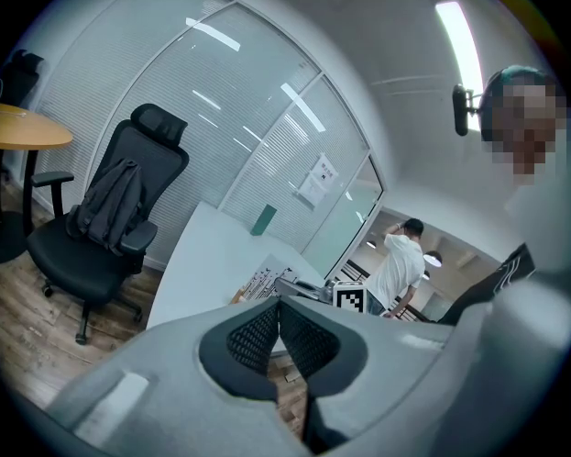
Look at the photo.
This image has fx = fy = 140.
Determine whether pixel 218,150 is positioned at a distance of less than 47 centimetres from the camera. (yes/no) No
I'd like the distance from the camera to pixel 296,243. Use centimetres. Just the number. 158.9
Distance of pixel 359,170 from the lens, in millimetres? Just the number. 1592
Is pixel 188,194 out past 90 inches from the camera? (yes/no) No
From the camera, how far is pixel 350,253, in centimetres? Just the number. 221.2
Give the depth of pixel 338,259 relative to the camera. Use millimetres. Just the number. 2201
